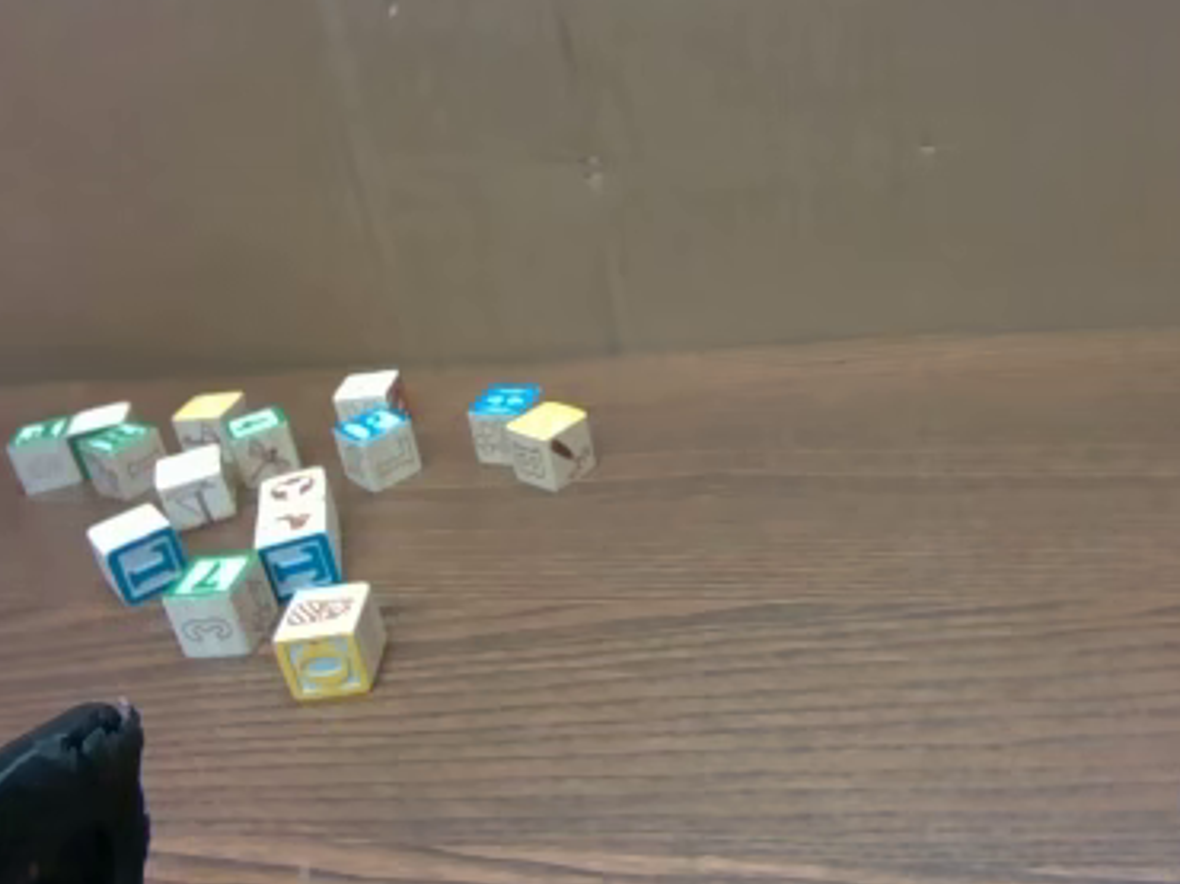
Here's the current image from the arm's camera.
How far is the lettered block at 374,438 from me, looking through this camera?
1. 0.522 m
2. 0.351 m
1
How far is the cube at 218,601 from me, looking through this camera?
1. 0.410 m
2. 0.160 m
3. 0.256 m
1
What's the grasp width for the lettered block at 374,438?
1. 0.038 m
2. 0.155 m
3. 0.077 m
1
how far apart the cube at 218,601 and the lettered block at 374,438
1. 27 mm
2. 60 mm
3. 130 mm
3
